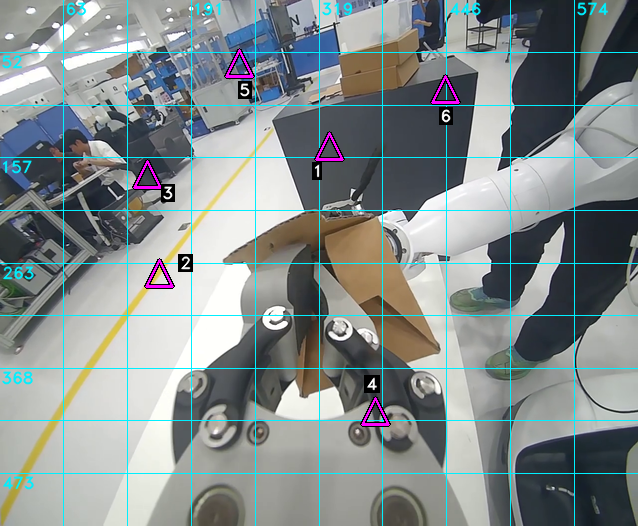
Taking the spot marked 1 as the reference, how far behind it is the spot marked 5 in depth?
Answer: 3.86 meters behind.
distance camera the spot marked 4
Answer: Its depth is about 0.06 meters.
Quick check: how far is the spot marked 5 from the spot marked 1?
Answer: About 5.65 meters apart.
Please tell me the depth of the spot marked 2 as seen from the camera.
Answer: Maybe 2.02 meters.
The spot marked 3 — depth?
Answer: It's roughly 3.56 meters from the lens.
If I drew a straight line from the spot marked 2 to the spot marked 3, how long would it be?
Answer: About 2.46 meters, straight-line.
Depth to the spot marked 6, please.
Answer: The depth is 0.75 meters.
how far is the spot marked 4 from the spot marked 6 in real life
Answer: Straight line: 1.02 meters.
